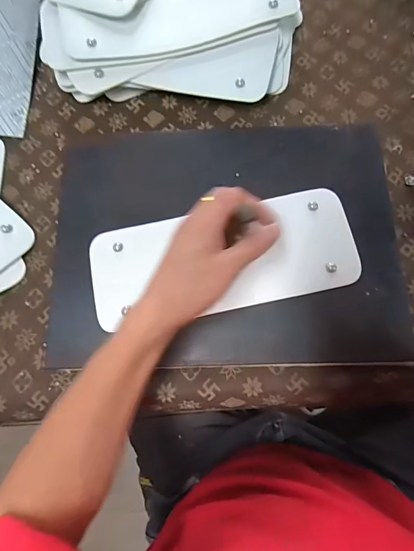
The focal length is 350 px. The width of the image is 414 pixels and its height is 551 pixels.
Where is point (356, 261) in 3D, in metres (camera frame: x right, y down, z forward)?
(0.168, -0.016, 0.393)

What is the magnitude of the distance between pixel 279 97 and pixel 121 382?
0.405 m

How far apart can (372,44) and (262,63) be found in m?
0.168

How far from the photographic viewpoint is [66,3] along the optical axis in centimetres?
44.3

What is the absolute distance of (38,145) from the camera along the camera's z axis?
468 millimetres

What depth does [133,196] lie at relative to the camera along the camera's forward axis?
0.428 m

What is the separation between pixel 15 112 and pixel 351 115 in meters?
0.445

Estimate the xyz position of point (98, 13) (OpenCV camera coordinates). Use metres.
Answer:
(-0.135, -0.328, 0.440)

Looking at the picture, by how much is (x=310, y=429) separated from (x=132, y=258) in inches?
13.33

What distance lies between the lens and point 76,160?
17.80 inches

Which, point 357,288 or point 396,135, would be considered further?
point 396,135

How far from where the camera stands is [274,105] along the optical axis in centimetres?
46.2

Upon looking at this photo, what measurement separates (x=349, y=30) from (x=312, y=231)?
1.005 ft

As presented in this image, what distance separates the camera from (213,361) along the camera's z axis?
37.9 cm

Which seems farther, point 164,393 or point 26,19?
point 26,19

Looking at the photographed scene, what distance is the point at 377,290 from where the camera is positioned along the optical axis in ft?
1.264

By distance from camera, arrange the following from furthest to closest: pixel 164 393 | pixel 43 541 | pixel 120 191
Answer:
pixel 120 191
pixel 164 393
pixel 43 541

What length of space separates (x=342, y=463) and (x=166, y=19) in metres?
0.596

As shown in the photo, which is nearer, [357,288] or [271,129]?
[357,288]

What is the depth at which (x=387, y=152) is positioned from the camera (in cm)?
43.1

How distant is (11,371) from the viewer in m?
0.398

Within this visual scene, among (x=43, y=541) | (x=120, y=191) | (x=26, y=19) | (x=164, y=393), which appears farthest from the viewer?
(x=26, y=19)

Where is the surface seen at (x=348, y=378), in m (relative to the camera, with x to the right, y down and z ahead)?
(0.152, 0.110, 0.373)
